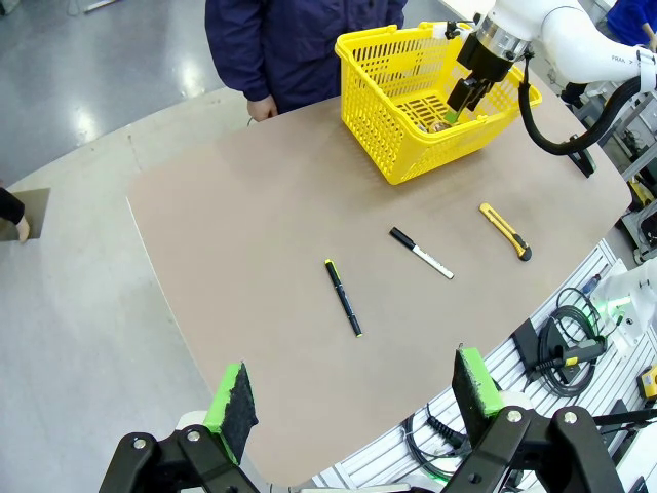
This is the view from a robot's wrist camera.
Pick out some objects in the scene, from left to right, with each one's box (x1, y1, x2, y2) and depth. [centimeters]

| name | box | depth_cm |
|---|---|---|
| black highlighter pen | [325, 259, 362, 337] | 59.5 |
| yellow plastic basket | [336, 23, 523, 185] | 72.9 |
| black and white marker | [390, 227, 454, 279] | 63.9 |
| yellow utility knife | [479, 202, 532, 261] | 66.7 |

